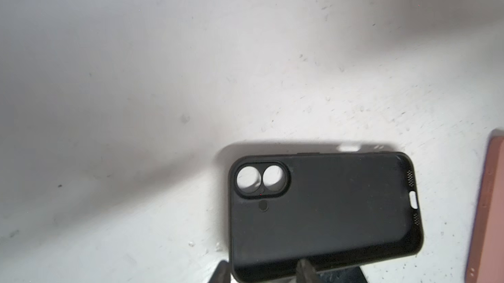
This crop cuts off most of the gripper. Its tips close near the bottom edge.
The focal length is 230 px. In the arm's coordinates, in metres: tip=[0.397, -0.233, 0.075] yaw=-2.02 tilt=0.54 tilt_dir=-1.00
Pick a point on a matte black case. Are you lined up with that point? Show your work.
Matte black case: pixel (323, 213)
Spot straight below the gripper: (234, 224)
Offset right in the image ≈ 0.065 m
Offset up in the image ≈ 0.000 m
Image right, in the arm's axes = (cos(yaw), sin(yaw)) = (cos(-2.02), sin(-2.02)) = (-0.434, -0.901)
Image up, in the arm's axes = (-sin(yaw), cos(yaw)) = (0.901, -0.434)
Move = offset right × image right + offset up × image up = 0.065 × (-0.434, -0.901) + 0.000 × (0.901, -0.434) = (-0.028, -0.059) m
Goal = tip + move = (0.397, -0.233) + (-0.028, -0.059) = (0.369, -0.292) m
Length of the move = √((-0.028)² + (-0.059)²) = 0.065 m
Lined up (within 0.02 m)? 0.065 ≥ 0.02, so no
